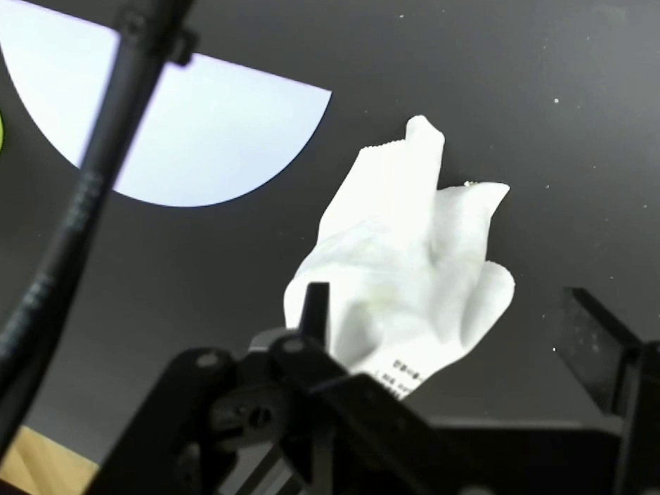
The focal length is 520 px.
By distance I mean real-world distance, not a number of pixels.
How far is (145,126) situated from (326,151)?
142 millimetres

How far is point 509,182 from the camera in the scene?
14.77 inches

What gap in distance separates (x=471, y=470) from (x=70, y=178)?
434mm

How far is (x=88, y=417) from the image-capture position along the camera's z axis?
500mm

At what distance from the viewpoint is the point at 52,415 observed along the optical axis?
50.5 cm

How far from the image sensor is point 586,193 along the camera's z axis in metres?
0.369

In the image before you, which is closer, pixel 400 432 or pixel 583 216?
pixel 400 432

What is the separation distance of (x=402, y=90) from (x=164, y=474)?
1.089 ft

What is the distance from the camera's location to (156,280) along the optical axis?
44.5 centimetres

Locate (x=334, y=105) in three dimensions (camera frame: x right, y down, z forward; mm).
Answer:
(3, -104, 379)

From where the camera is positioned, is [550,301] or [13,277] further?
[13,277]

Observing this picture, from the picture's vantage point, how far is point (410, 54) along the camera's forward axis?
36.0cm

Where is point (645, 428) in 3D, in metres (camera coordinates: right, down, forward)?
(0.053, 0.030, 0.084)

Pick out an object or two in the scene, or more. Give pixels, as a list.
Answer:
- cable (82, 226)
- cloth (391, 254)

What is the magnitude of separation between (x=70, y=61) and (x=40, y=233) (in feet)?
0.482

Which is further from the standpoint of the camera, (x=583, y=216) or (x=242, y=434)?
(x=583, y=216)

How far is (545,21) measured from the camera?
34.1 centimetres

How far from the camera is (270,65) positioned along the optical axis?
0.378 metres
